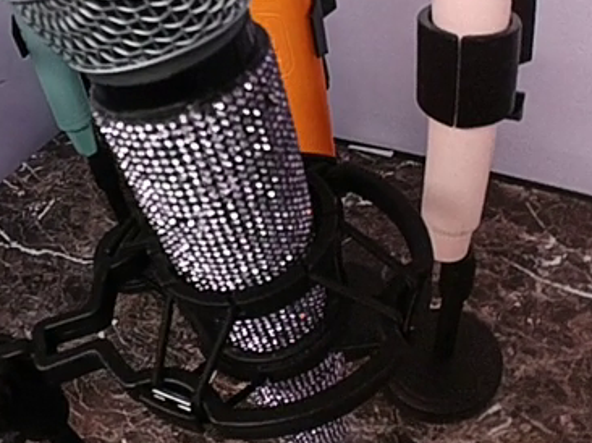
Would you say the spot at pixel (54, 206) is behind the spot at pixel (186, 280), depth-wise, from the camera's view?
yes
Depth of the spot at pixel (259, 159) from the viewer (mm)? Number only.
114
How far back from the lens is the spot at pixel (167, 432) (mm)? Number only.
446
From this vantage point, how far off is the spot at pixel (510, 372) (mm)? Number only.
451
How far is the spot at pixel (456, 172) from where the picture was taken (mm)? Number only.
246
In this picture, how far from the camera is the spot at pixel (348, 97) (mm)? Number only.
688
